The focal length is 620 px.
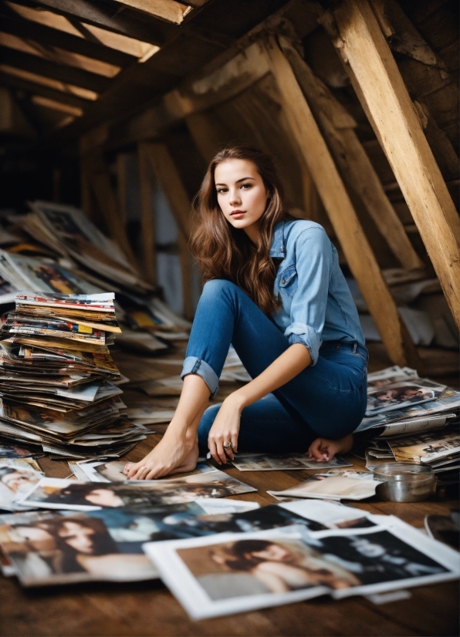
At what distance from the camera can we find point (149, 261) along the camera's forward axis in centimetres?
443

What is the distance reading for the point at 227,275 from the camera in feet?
5.99

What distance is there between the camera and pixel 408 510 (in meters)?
1.40

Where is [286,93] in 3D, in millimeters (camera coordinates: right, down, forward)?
(222, -879, 2418)

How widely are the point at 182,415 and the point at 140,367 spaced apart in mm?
1351

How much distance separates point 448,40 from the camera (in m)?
1.92

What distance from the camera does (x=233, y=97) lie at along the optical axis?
297 centimetres

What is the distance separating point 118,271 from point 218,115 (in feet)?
3.68

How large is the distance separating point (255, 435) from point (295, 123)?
51.5 inches

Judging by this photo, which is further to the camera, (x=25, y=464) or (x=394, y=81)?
(x=394, y=81)

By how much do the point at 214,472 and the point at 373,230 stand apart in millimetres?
1918

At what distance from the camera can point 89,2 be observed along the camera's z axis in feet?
8.19

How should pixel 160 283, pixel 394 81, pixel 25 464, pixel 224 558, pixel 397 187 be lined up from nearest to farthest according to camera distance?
1. pixel 224 558
2. pixel 25 464
3. pixel 394 81
4. pixel 397 187
5. pixel 160 283

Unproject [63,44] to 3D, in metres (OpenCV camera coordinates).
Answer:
(-0.83, -1.36, 3.07)

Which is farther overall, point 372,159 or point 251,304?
point 372,159

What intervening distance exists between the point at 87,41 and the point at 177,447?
221 cm

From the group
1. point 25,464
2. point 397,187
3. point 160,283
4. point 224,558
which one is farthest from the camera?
point 160,283

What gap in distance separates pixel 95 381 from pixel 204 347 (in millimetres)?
483

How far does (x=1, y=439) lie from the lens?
1788 mm

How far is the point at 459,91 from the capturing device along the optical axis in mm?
1967

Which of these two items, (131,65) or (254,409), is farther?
(131,65)

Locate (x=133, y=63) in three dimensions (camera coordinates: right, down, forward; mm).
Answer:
(-470, -1238, 3006)

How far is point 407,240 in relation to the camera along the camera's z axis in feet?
9.41
